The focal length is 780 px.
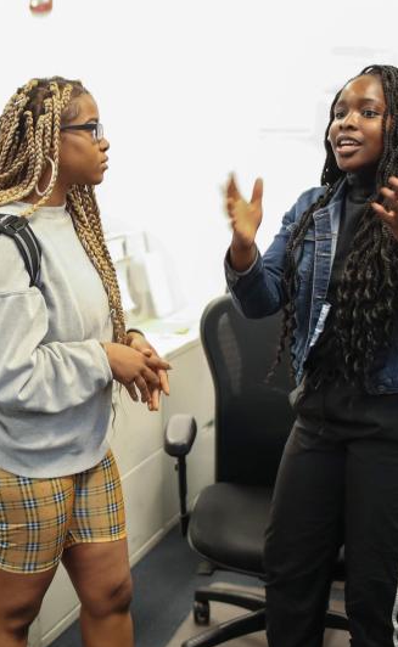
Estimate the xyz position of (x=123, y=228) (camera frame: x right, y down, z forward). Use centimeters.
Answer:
(-28, -36, 290)

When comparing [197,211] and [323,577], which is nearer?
[323,577]

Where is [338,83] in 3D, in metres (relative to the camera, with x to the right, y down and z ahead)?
(0.44, -0.76, 2.46)

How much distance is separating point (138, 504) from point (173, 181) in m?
1.14

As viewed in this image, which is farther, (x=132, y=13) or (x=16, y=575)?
(x=132, y=13)

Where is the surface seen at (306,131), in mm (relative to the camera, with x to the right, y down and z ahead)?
(352, -630, 2548)

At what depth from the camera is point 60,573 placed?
215 centimetres

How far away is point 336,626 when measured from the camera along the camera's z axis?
203cm

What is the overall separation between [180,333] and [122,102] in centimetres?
86

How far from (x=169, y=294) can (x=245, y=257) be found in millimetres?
1526

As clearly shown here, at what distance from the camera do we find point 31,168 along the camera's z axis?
1464mm

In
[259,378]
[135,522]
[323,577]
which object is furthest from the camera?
[135,522]

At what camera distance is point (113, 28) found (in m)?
2.73

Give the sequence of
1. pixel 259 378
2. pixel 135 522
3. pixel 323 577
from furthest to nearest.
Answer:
pixel 135 522, pixel 259 378, pixel 323 577

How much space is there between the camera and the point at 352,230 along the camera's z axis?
4.81 ft

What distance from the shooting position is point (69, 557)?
157 cm

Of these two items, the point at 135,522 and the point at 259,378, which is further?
the point at 135,522

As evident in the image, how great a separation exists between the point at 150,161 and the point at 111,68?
351mm

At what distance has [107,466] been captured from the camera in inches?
62.5

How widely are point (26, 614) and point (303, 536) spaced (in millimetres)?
557

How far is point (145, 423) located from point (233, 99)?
44.6 inches

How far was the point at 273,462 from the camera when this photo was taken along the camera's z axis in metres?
2.11

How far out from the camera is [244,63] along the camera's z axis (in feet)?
8.51
